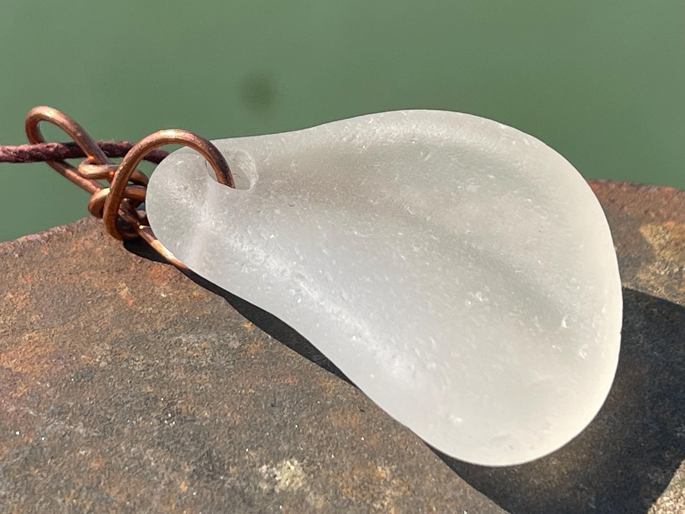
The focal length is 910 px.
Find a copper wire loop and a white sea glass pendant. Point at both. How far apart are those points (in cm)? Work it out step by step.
Copper wire loop: at (121, 175), depth ≈ 6.6 cm
White sea glass pendant: at (417, 268), depth ≈ 6.0 cm
Difference in the image plane ≈ 2.2 cm
Depth difference = 6.6 - 6.0 = 0.6 cm
Straight-line distance = √(difference in the image plane² + depth difference²) = √(2.2² + 0.6²) = 2.3 cm
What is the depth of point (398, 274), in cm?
6.0
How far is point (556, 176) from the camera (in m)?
0.062
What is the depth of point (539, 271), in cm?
6.0
